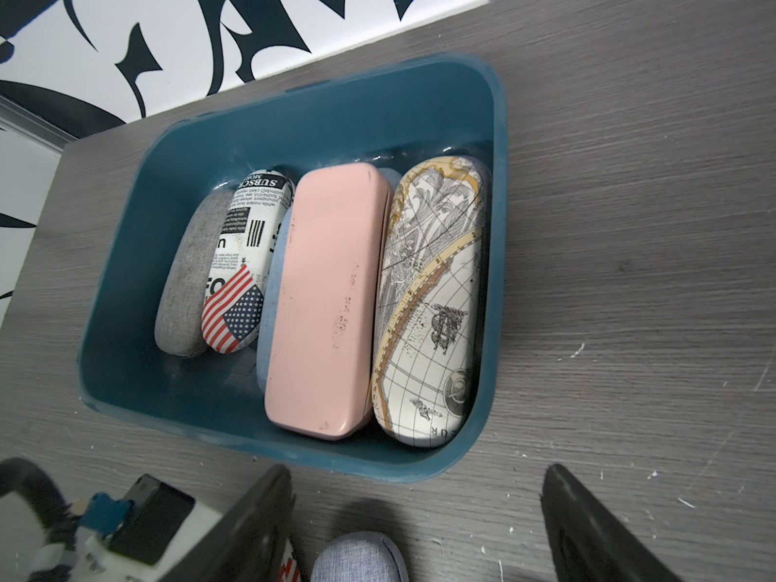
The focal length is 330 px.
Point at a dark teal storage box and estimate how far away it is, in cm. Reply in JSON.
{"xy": [418, 110], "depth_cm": 25.0}
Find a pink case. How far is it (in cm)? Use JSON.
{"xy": [318, 398], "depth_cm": 19.6}
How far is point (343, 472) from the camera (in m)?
0.171
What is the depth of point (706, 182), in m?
0.212
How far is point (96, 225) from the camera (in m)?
0.477
